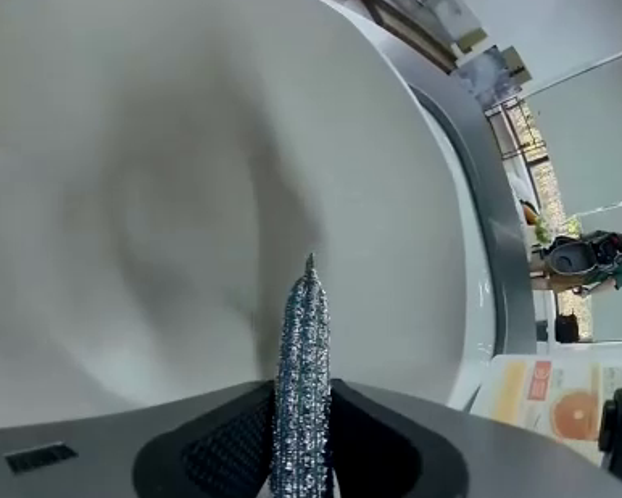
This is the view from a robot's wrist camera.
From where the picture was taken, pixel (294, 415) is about 3.2 in away.
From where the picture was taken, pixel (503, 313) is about 9.6 in away.
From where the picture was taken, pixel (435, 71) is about 10.2 in away.
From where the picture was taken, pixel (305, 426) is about 3.1 in away.
